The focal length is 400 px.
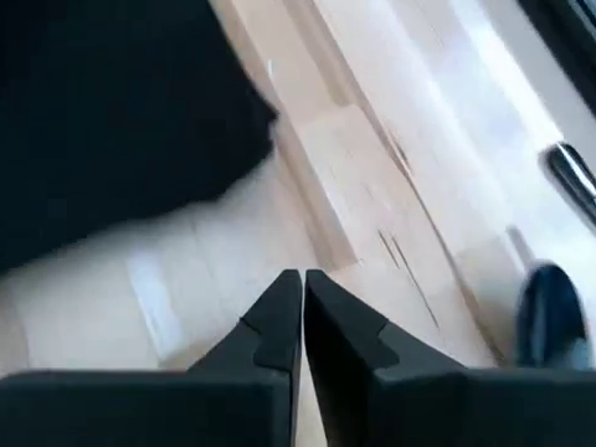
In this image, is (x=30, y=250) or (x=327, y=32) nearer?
(x=30, y=250)

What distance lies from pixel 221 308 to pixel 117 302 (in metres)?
0.037

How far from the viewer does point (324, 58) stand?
20.3cm

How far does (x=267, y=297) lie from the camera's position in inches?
3.36

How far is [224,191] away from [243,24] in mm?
90

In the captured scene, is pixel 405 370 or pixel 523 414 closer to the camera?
pixel 523 414

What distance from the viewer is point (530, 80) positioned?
24.7 cm

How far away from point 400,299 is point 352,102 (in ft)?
0.316

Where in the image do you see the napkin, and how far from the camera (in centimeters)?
[42,137], 14.5 centimeters

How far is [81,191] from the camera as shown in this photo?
144 millimetres

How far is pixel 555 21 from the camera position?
252 mm

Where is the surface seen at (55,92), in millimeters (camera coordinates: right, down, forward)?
(-97, -52, 152)

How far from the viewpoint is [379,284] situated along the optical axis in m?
0.173

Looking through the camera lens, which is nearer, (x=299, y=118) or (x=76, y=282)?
(x=76, y=282)

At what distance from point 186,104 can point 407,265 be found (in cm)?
11.8

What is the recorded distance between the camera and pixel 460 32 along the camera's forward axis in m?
0.241

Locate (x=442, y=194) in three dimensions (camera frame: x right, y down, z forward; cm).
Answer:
(6.9, -1.4, 19.9)

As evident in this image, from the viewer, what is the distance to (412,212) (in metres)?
0.190
